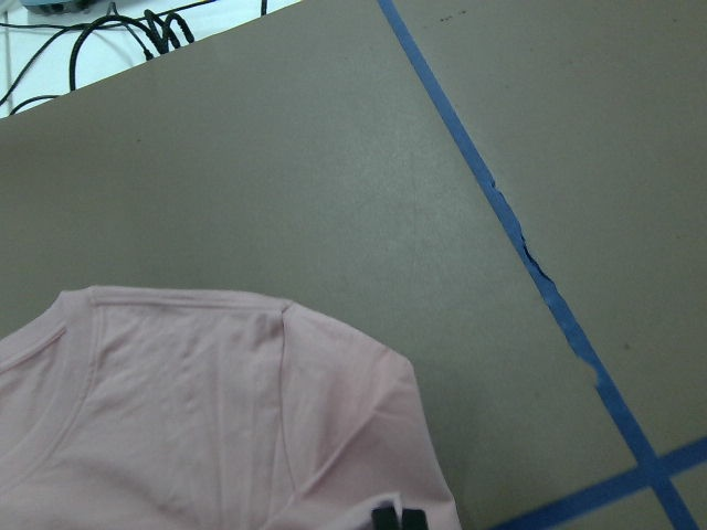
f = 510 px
[request] what is distance of point (515,154) to the camera
Give it in centimetres.
[reply] 33.2 cm
[request] Which is farther from the spot the photo was taken from, point (605,84) or point (530,374)?
[reply] Point (605,84)
[request] How far away does point (657,169) sit from the point where this was shot? Give it in centimetres.
[reply] 31.3 cm
[request] Depth estimate for point (452,370), please. Give it in centimetres.
[reply] 28.1 cm
[request] Not the pixel distance, the real one: how far is point (452,370) from point (542,73)? Give it in centimetres.
[reply] 21.9 cm
[request] Find the distance between point (198,264) and the camera. Give it in centimetres.
[reply] 33.1 cm
[request] How far does point (542,73) lie from the point of view of this shot? Give it in centimetres.
[reply] 35.5 cm
